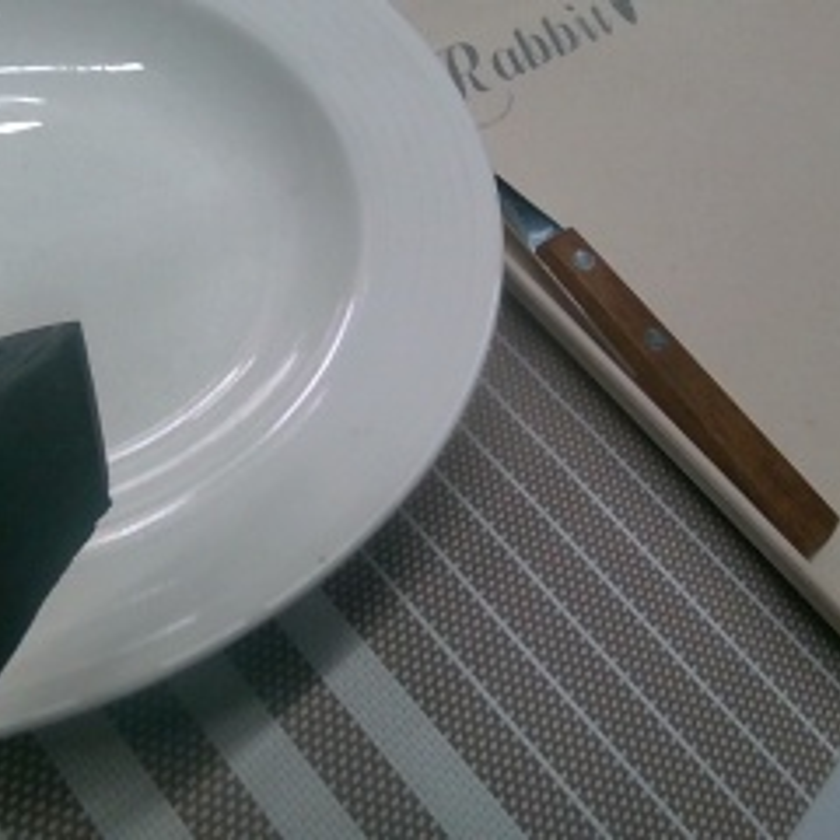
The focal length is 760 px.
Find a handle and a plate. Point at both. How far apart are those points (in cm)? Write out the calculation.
Handle: pixel (691, 397), depth ≈ 18.1 cm
Plate: pixel (96, 264), depth ≈ 17.5 cm
Difference across the image ≈ 14.3 cm
Depth difference = 18.1 - 17.5 = 0.6 cm
Distance = √(difference across the image² + depth difference²) = √(14.3² + 0.6²) = 14.3 cm
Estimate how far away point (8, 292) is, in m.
0.167
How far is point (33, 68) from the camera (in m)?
0.192
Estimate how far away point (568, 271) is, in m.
0.191
